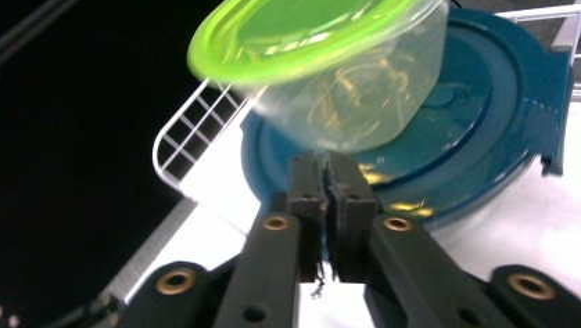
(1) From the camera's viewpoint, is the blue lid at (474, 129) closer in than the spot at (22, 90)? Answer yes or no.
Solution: yes
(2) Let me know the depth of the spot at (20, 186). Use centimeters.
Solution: 85.6 centimeters
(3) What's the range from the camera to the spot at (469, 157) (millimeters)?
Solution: 125 millimeters
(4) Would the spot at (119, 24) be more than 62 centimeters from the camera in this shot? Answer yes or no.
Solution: yes
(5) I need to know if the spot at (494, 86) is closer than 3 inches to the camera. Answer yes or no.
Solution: no
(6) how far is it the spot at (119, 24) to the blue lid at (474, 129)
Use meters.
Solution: 1.107 meters
